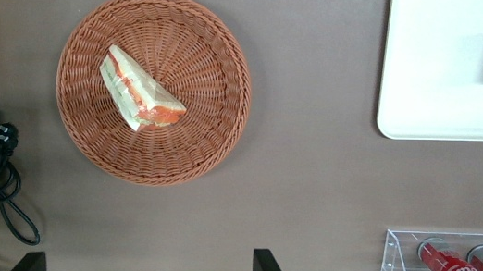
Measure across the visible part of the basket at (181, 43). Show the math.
Physical size ~ 29.0 cm
Edges: (56, 88), (250, 88)
Size in the image = 250 - 56 = 194 px
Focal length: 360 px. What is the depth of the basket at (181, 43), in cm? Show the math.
Distance from the camera = focal length * physical size / size in the image = 360 * 29.0 / 194 = 53.8 cm
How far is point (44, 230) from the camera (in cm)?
64.9
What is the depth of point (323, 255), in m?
0.638
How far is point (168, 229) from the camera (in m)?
0.640
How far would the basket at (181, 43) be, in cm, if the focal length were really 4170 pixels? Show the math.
Distance from the camera = focal length * physical size / size in the image = 4170 * 29.0 / 194 = 623.4 cm
